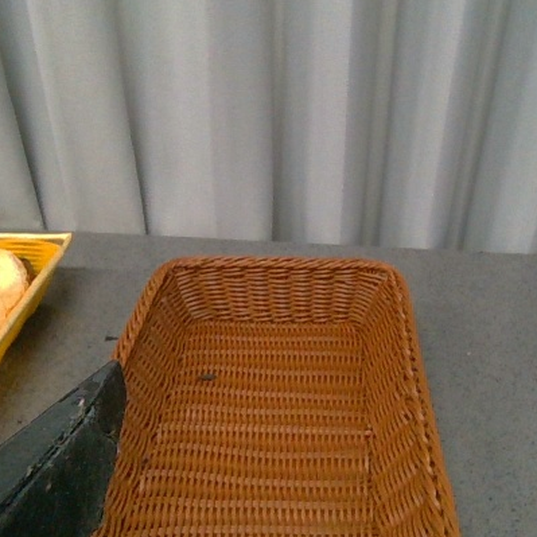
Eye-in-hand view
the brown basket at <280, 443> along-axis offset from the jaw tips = 8 inches.
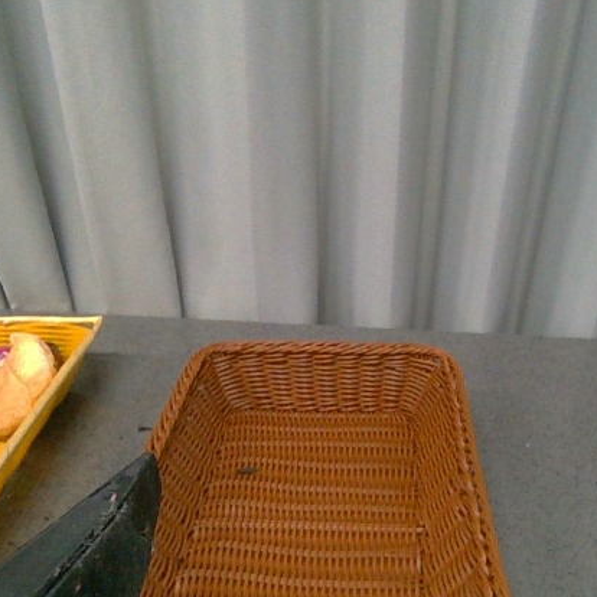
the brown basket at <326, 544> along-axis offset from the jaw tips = 8 inches.
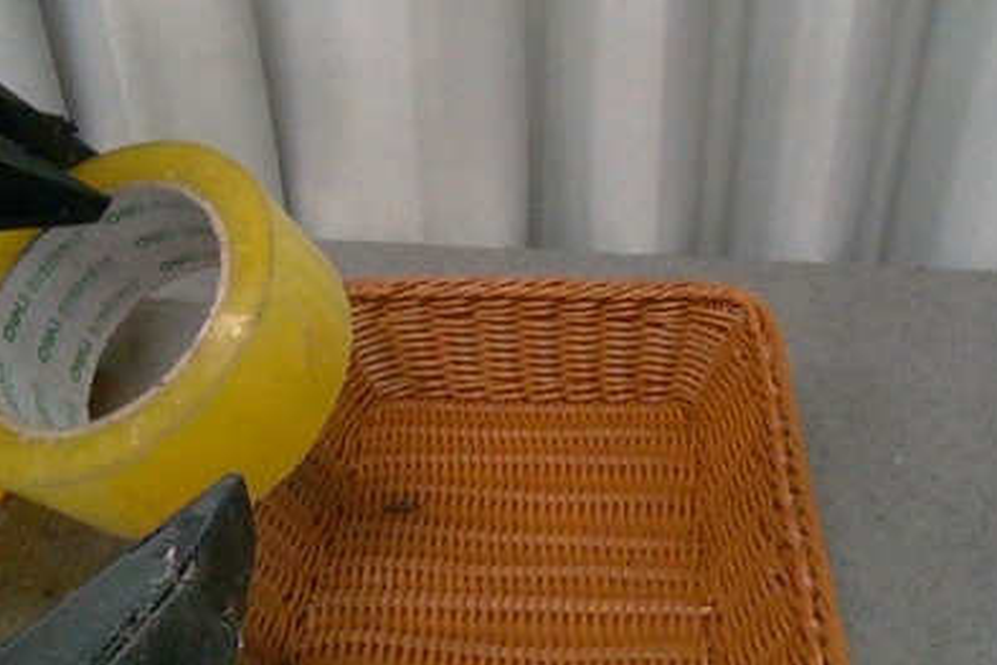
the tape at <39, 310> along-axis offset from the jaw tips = 7 inches.
